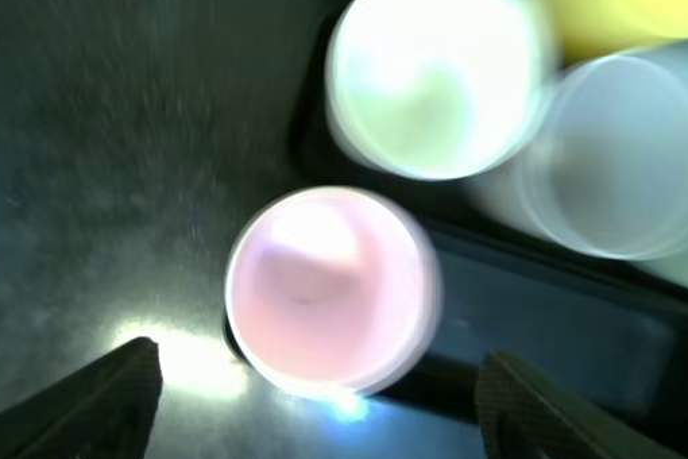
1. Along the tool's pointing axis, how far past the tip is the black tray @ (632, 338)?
The fingertips would come level with the black tray @ (632, 338) after a forward move of 15.6 centimeters.
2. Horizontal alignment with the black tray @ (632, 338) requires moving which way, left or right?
Horizontally, the black tray @ (632, 338) is offset from the gripper to the right.
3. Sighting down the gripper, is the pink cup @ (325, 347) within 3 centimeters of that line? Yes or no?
No
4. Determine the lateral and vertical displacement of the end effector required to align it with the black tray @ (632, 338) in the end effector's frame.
Aligning the claw with the black tray @ (632, 338) in the tool frame takes 20.0 centimeters to the right and 10.4 centimeters down.
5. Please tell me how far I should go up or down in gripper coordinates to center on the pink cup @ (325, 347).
For the arm to point straight at the pink cup @ (325, 347), its up/down shift in the gripper frame is 4.7 centimeters down.
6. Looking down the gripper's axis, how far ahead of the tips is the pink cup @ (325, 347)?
The forward distance from the fingertips along the approach axis to the pink cup @ (325, 347) is 7.1 centimeters.
